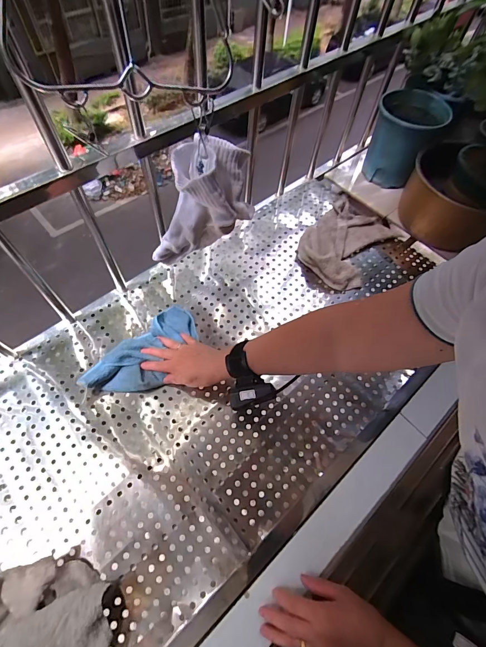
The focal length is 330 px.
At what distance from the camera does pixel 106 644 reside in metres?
0.40

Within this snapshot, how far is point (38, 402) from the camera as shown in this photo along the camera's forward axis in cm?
55.5

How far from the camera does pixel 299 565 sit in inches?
18.22

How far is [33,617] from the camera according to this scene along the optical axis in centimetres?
40.3

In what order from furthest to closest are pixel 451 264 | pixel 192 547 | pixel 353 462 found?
pixel 353 462, pixel 192 547, pixel 451 264

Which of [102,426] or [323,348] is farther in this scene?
[102,426]

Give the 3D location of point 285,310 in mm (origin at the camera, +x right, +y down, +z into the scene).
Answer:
(89, -26, 679)

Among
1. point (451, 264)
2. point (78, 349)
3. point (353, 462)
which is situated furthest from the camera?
point (78, 349)

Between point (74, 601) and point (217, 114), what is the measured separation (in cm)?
72.4

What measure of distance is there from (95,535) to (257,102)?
0.73 m

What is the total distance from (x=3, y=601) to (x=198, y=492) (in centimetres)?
26.8

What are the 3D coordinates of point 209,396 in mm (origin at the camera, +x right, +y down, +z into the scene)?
(-59, 131, 584)

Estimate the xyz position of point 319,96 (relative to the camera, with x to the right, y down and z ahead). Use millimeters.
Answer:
(166, -497, 712)

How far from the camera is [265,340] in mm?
486

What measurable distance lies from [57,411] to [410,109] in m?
1.01

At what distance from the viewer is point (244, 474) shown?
523 mm

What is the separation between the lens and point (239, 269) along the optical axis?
2.361ft

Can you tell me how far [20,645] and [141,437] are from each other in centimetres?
26.3

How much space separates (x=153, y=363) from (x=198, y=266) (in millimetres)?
246

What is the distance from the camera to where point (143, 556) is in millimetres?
467

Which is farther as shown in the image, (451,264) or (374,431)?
(374,431)

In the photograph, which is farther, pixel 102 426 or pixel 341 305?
pixel 102 426

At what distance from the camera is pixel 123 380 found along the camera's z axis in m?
0.57
